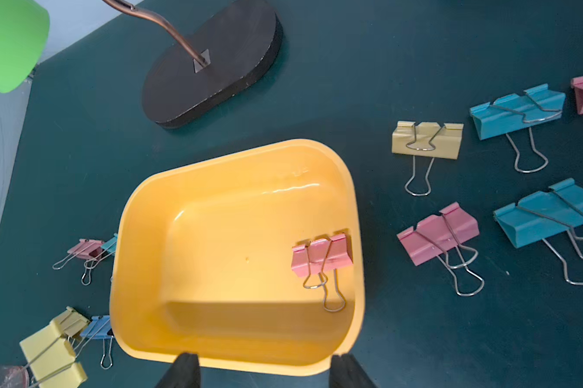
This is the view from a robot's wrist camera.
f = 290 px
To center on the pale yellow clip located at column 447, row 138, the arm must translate right.
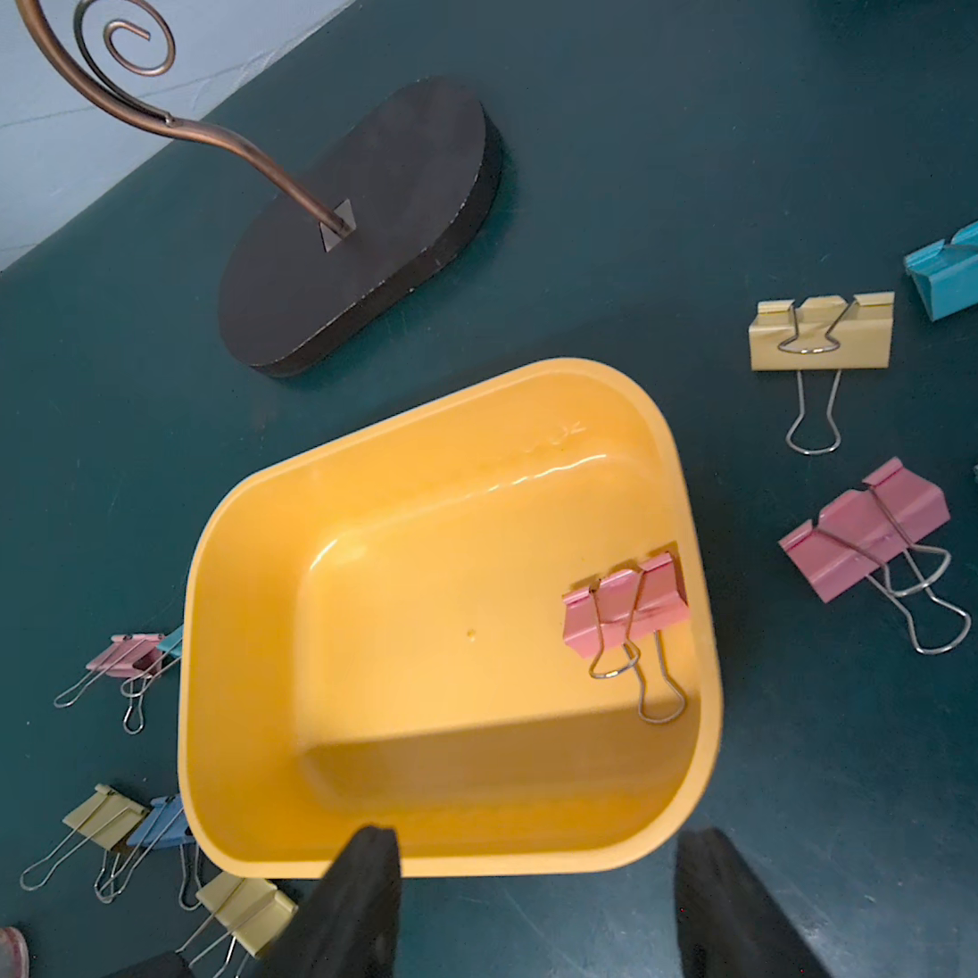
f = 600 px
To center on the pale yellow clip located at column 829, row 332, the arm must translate right.
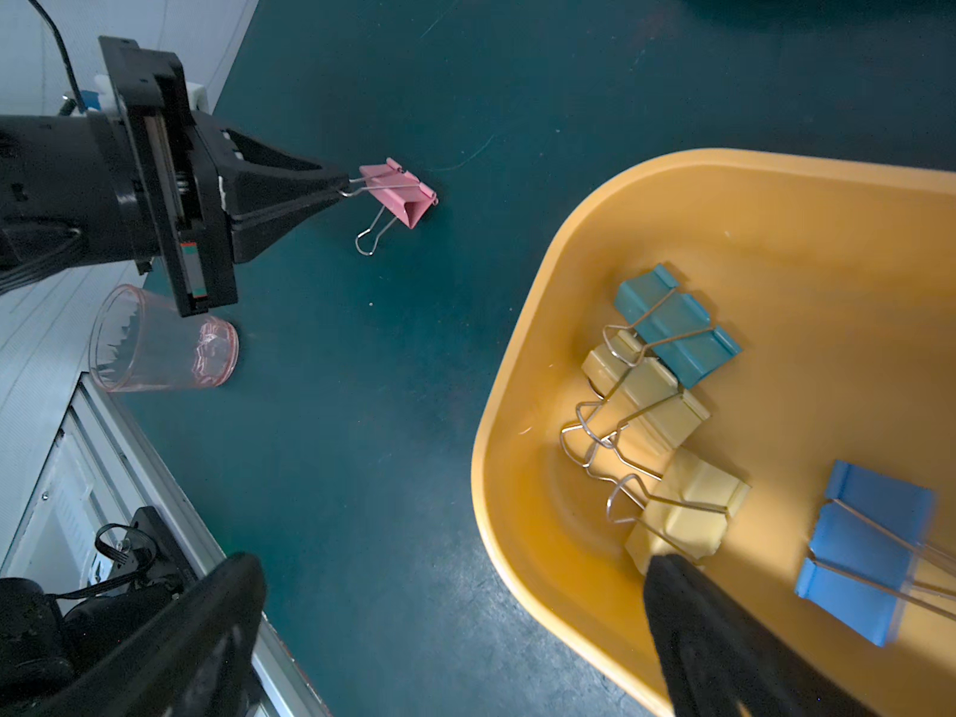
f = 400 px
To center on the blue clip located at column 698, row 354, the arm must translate right.
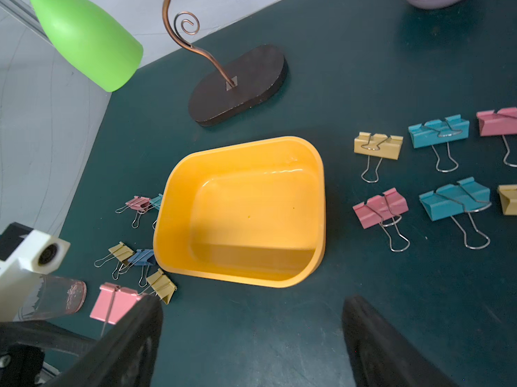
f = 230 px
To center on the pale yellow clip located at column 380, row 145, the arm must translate right.
